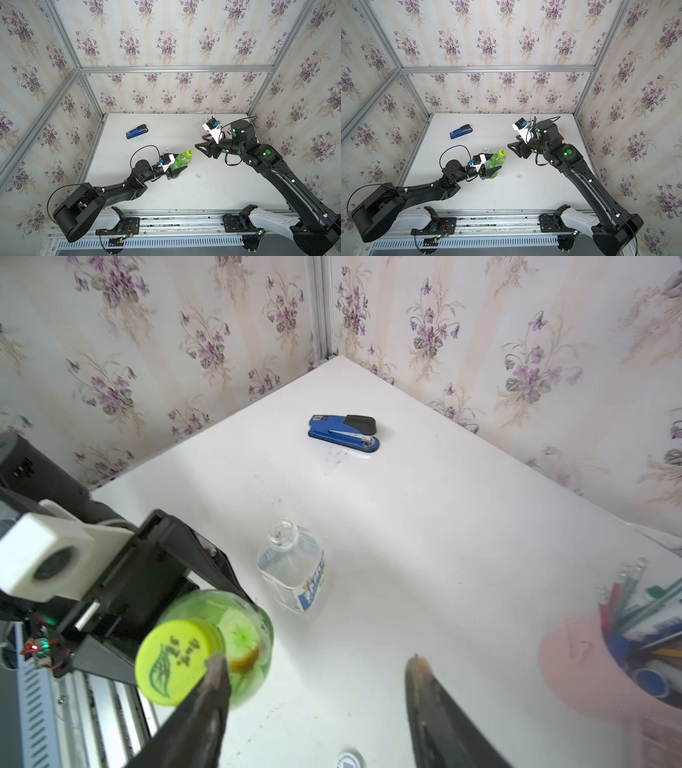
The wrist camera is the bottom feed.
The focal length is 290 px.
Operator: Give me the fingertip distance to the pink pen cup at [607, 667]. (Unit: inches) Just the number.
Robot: 14.3
